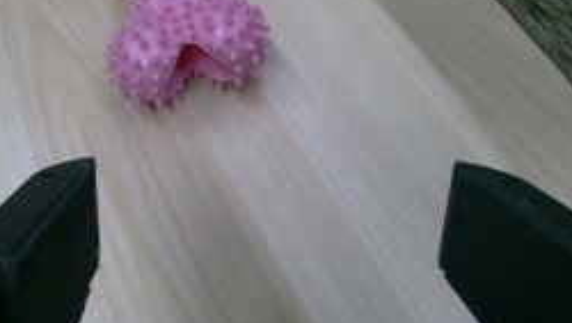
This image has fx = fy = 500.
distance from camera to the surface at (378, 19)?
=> roughly 207 millimeters
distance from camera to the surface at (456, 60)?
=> roughly 202 millimeters
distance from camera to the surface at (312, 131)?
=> roughly 186 millimeters
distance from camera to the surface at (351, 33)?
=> roughly 203 millimeters
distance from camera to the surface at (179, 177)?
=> roughly 175 millimeters
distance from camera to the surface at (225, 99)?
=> roughly 188 millimeters
